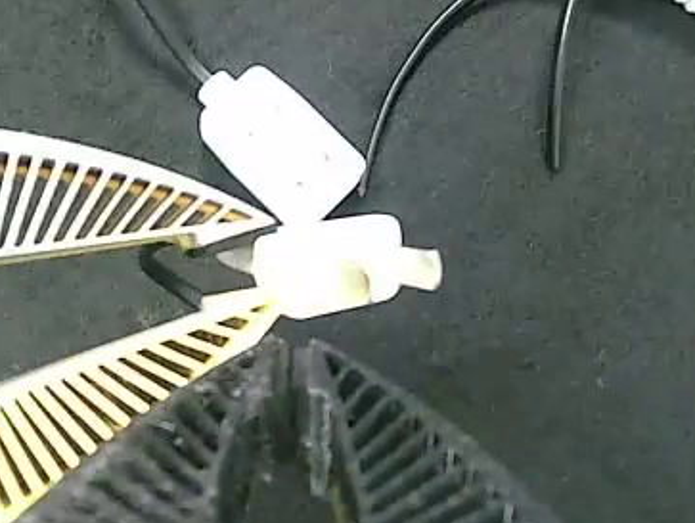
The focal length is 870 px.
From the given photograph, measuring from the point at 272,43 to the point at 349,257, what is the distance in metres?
0.16

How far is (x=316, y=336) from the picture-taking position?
11.01 inches

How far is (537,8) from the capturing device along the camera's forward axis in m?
0.31

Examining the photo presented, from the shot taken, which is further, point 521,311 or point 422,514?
point 521,311

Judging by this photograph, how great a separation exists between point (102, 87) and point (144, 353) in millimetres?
165

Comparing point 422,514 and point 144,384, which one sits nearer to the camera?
point 422,514

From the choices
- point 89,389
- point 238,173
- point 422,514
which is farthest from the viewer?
point 238,173

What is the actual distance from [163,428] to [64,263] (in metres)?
0.18

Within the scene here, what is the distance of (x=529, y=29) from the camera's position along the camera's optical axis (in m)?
0.31

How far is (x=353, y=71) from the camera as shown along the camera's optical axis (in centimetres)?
29.8

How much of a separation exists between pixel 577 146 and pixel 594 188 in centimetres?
1.6

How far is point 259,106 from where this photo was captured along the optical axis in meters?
0.27

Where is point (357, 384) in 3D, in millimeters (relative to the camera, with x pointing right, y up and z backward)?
(1, -17, -122)

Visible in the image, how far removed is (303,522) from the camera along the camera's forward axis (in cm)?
26.8

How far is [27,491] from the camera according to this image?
5.14 inches

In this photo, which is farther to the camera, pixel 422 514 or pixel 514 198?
pixel 514 198

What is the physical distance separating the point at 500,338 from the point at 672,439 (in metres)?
0.07

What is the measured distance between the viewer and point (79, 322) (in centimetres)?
26.9

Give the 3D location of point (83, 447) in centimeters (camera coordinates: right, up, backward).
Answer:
(-4.1, -2.9, -13.4)

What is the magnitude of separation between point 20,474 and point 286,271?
0.173 ft

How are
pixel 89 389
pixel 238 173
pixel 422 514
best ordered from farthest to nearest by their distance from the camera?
1. pixel 238 173
2. pixel 89 389
3. pixel 422 514

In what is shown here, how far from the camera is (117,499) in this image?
0.297 ft

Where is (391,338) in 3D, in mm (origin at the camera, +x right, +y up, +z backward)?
(14, -25, -284)
